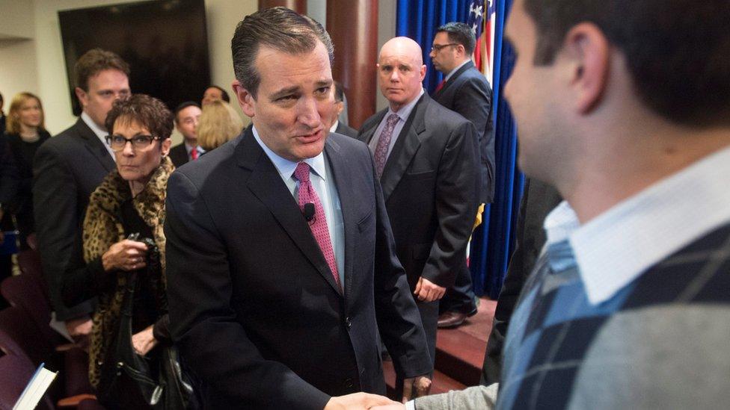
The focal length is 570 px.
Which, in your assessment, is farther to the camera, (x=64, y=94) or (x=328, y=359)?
(x=64, y=94)

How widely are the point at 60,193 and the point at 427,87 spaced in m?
3.09

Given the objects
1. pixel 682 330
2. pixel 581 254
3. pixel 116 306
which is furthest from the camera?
pixel 116 306

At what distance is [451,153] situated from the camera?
2.72m

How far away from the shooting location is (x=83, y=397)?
2105mm

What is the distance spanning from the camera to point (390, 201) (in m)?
2.81

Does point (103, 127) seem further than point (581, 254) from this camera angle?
Yes

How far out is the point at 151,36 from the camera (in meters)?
6.52

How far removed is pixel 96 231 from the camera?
1882 mm

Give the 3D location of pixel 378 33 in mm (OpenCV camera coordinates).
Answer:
(112, -1470, 4902)

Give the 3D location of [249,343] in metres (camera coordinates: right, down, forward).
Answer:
(-0.26, 0.31, 1.27)

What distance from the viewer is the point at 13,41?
26.0 ft

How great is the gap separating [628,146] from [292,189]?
973 mm

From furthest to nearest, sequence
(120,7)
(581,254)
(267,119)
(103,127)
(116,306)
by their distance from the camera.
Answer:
(120,7), (103,127), (116,306), (267,119), (581,254)

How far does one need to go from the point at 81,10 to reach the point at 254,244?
689 cm

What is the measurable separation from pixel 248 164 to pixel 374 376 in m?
0.65

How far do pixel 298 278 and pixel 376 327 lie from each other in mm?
318

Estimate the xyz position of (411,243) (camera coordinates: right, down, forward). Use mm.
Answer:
(234, 191, 2857)

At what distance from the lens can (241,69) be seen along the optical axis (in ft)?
4.50

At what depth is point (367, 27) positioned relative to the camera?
14.8ft

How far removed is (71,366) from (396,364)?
1.61m

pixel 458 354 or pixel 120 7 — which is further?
pixel 120 7

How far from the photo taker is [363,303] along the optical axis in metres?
1.42
